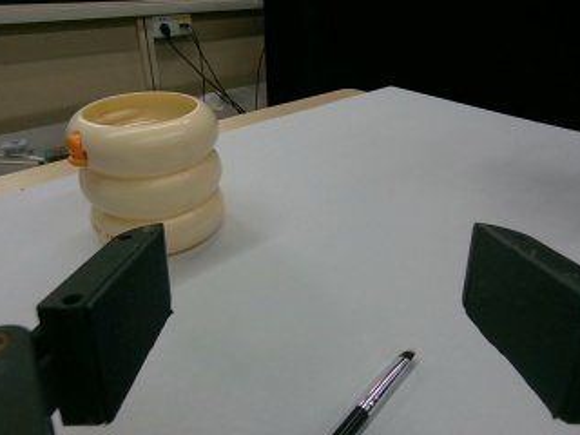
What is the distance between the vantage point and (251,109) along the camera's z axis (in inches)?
75.89

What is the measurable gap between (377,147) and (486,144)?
13.9 centimetres

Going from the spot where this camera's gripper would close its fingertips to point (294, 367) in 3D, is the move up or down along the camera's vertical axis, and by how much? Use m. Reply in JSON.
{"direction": "down", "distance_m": 0.075}

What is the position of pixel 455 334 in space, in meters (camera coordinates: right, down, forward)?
(0.100, 0.070, 0.237)

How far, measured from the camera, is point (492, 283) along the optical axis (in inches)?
3.43

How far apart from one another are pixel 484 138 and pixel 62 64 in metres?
1.458

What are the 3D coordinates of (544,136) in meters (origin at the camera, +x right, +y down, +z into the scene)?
(0.332, -0.105, 0.512)

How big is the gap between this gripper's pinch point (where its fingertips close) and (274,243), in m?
0.199

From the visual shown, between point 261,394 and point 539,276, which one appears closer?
point 539,276

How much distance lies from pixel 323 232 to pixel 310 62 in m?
1.250

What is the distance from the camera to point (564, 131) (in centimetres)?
52.9

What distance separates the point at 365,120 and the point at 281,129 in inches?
4.85

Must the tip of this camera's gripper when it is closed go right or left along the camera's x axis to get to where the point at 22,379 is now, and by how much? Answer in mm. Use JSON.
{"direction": "left", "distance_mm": 41}

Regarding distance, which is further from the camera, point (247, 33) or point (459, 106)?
point (247, 33)

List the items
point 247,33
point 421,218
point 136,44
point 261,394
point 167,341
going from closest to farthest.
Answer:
point 261,394 → point 167,341 → point 421,218 → point 136,44 → point 247,33

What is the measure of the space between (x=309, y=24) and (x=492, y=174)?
1.147m

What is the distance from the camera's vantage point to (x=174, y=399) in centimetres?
19.9

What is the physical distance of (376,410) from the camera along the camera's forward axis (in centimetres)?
19.6

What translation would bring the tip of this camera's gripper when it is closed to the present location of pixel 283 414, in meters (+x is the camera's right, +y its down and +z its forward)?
(-0.012, 0.089, 0.080)

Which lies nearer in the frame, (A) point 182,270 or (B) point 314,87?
(A) point 182,270

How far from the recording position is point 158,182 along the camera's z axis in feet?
0.840

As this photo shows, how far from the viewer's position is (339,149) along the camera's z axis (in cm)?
46.8

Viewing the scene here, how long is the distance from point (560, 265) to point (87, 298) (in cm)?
8.4

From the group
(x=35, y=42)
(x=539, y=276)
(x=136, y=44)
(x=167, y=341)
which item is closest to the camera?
(x=539, y=276)

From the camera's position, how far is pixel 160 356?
221 mm

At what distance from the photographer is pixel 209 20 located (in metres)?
1.607

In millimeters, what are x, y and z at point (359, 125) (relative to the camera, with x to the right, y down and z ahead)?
(95, -124, 535)
